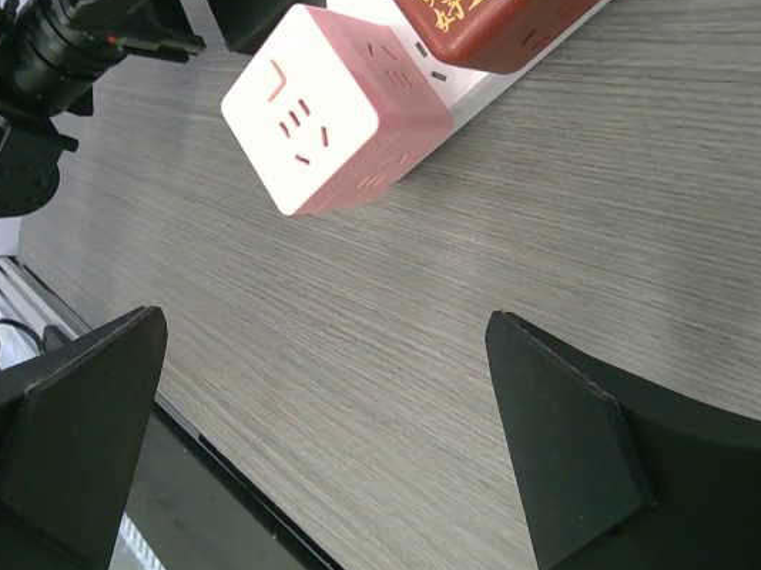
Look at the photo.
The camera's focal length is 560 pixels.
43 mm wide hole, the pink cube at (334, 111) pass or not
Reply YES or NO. NO
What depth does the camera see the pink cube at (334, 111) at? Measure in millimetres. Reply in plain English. The camera sees the pink cube at (334, 111) at a depth of 196 mm.
